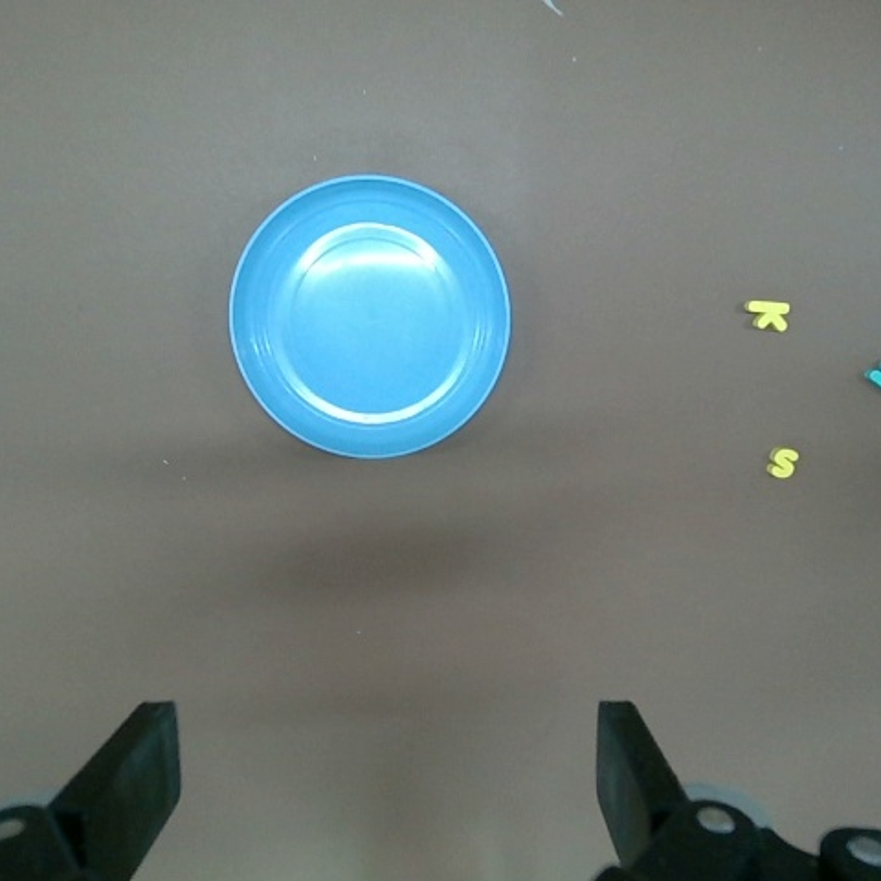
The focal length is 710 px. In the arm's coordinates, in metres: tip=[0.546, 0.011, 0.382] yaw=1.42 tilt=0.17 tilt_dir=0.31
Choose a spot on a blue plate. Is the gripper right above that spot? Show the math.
Blue plate: pixel (369, 307)
Spot straight below the gripper: (381, 411)
Offset right in the image ≈ -0.005 m
Offset up in the image ≈ 0.076 m
Image right, in the arm's axes = (cos(yaw), sin(yaw)) = (cos(1.42), sin(1.42)) = (0.150, 0.989)
Image up, in the arm's axes = (-sin(yaw), cos(yaw)) = (-0.989, 0.150)
Move = offset right · image right + offset up · image up = -0.005 · (0.150, 0.989) + 0.076 · (-0.989, 0.150) = (-0.076, 0.006) m
Goal = tip + move = (0.546, 0.011) + (-0.076, 0.006) = (0.470, 0.017) m
Distance to move = √((-0.076)² + 0.006²) = 0.076 m
Lined up (within 0.02 m)? 0.076 ≥ 0.02, so no
